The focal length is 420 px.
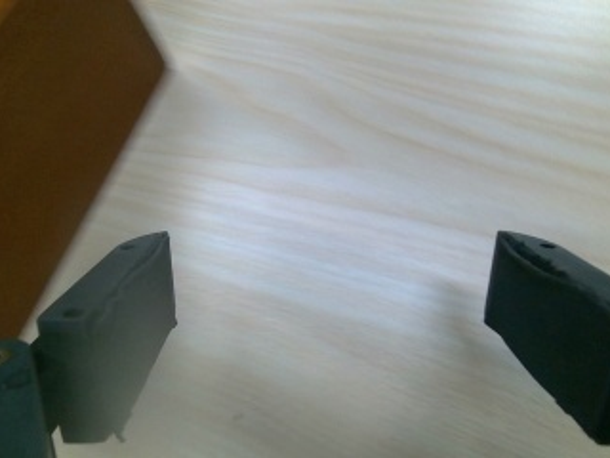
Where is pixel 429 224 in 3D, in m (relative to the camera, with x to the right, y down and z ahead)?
(0.039, -0.001, 0.130)

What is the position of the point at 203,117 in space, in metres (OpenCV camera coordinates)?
(-0.038, -0.041, 0.152)

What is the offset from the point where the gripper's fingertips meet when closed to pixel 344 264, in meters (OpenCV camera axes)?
(0.007, 0.004, 0.016)

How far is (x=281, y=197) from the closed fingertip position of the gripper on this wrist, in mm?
34

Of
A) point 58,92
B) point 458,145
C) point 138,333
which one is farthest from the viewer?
point 458,145

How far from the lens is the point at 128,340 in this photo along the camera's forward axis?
0.240 feet

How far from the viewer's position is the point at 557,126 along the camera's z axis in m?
0.136

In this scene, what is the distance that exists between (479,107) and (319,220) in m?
0.067

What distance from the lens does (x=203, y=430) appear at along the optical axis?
117 mm

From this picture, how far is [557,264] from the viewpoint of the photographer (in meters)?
0.075

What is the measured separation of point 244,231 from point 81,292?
2.75 inches

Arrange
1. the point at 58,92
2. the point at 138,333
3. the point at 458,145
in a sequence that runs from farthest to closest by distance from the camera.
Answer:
the point at 458,145, the point at 58,92, the point at 138,333

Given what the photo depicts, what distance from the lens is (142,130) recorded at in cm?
15.2

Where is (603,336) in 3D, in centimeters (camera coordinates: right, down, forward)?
(4.5, 1.6, 6.3)

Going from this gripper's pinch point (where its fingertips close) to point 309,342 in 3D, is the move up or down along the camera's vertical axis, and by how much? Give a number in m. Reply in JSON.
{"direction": "down", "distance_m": 0.027}

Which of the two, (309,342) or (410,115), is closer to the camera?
(309,342)

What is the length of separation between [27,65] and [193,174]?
0.057m

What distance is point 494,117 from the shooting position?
140 mm

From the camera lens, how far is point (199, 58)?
16.1cm

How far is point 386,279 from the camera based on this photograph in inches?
4.96

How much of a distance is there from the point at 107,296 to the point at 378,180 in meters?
0.093

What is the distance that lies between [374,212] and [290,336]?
0.047 metres

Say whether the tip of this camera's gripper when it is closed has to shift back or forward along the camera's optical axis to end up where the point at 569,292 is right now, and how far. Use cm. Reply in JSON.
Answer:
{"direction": "back", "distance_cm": 4.3}

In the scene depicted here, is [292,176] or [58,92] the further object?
[292,176]

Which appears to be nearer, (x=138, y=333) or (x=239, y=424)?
(x=138, y=333)

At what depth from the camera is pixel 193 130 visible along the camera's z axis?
5.93 inches
